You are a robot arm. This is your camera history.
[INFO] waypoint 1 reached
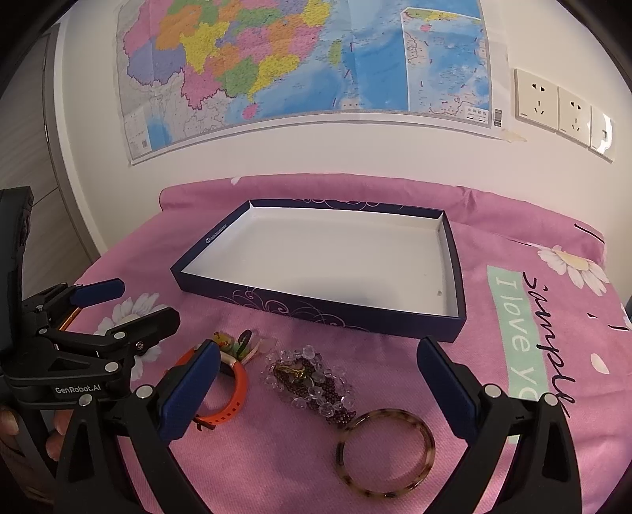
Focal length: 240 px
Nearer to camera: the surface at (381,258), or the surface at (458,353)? the surface at (458,353)
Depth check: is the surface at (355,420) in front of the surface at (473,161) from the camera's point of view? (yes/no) yes
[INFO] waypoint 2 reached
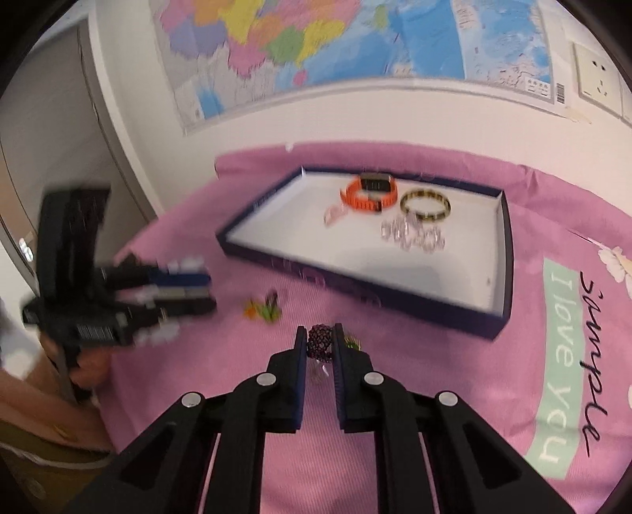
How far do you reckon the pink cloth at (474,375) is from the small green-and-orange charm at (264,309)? roughly 173 mm
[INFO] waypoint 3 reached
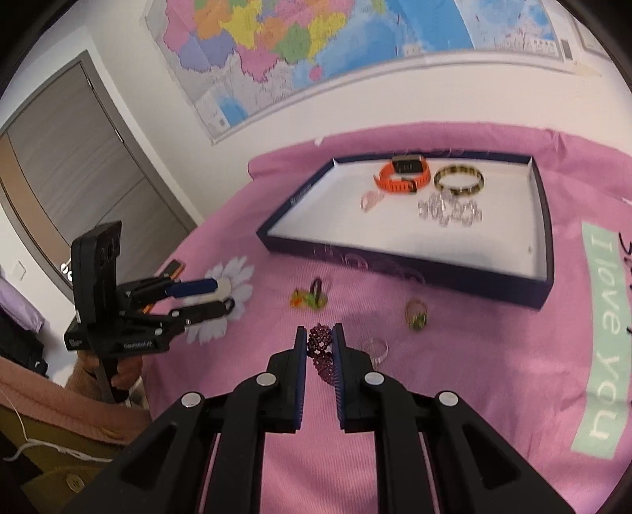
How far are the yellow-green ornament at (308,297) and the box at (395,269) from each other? roughly 78 mm
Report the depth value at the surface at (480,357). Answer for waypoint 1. roughly 156 mm
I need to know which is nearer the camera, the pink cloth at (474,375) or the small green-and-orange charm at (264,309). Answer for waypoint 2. the pink cloth
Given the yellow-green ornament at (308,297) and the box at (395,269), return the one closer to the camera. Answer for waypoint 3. the box
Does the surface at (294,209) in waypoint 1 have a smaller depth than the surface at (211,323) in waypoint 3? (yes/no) no
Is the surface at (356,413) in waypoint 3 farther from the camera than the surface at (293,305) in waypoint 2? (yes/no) no
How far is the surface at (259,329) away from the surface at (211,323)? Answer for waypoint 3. roughly 77 mm
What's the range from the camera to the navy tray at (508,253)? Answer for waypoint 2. roughly 160 mm
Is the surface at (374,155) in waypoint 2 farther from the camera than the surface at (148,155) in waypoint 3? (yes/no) no
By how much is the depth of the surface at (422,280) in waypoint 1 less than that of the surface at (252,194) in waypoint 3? 277 mm
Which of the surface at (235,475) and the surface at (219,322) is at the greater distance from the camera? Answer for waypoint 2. the surface at (219,322)
